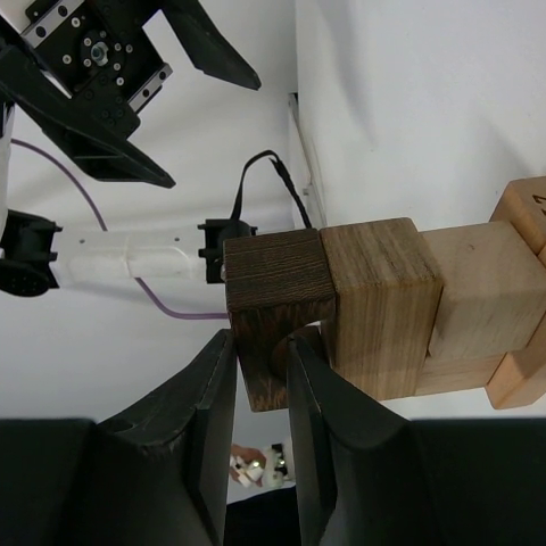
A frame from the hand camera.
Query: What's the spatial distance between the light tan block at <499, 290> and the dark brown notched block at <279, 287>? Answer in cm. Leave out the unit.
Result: 5.9
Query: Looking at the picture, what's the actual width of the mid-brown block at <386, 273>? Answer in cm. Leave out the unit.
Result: 2.9
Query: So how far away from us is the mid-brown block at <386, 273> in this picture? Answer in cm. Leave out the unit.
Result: 12.1
